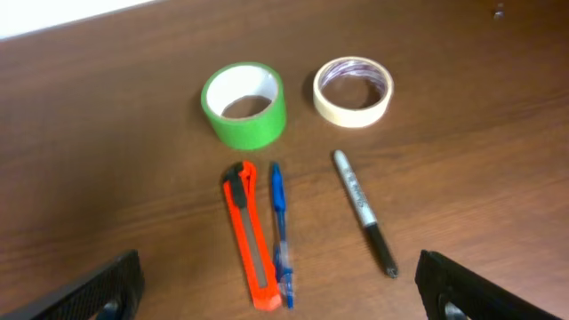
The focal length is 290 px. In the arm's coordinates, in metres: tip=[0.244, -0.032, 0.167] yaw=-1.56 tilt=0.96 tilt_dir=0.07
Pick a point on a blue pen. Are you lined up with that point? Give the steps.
Blue pen: pixel (283, 267)
Going straight down, the gripper lands at: (300, 303)
Gap right in the image ≈ -0.015 m
Gap up in the image ≈ 0.030 m
Image right, in the arm's axes = (cos(yaw), sin(yaw)) = (cos(-1.56), sin(-1.56)) = (0.011, -1.000)
Image up, in the arm's axes = (-sin(yaw), cos(yaw)) = (1.000, 0.011)
Move = gap right × image right + gap up × image up = -0.015 × (0.011, -1.000) + 0.030 × (1.000, 0.011) = (0.030, 0.015) m
Goal = tip + move = (0.244, -0.032) + (0.030, 0.015) = (0.274, -0.017) m
Length of the move = √(0.030² + 0.015²) = 0.034 m
Lined up (within 0.02 m)? 0.034 ≥ 0.02, so no
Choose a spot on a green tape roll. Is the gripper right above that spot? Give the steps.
Green tape roll: pixel (245, 79)
Going straight down, the gripper lands at: (300, 303)
Gap right in the image ≈ -0.057 m
Gap up in the image ≈ 0.241 m
Image right, in the arm's axes = (cos(yaw), sin(yaw)) = (cos(-1.56), sin(-1.56)) = (0.011, -1.000)
Image up, in the arm's axes = (-sin(yaw), cos(yaw)) = (1.000, 0.011)
Move = gap right × image right + gap up × image up = -0.057 × (0.011, -1.000) + 0.241 × (1.000, 0.011) = (0.240, 0.060) m
Goal = tip + move = (0.244, -0.032) + (0.240, 0.060) = (0.484, 0.028) m
Length of the move = √(0.240² + 0.060²) = 0.247 m
Lined up (within 0.02 m)? 0.247 ≥ 0.02, so no
